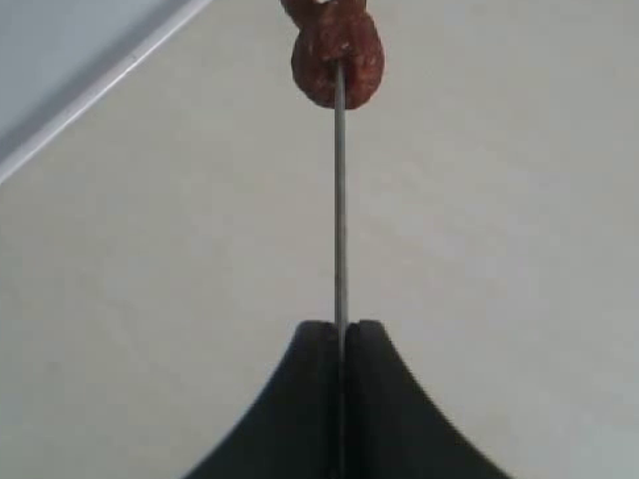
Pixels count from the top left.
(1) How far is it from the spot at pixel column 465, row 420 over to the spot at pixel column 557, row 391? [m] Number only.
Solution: 0.044
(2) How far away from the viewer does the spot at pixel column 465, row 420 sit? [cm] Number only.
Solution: 28.9
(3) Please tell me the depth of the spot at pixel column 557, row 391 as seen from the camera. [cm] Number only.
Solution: 29.4
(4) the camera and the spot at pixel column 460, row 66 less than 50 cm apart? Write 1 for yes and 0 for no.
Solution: 1
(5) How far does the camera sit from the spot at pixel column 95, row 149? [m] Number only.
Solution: 0.297
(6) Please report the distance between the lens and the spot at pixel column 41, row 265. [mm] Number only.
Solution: 286
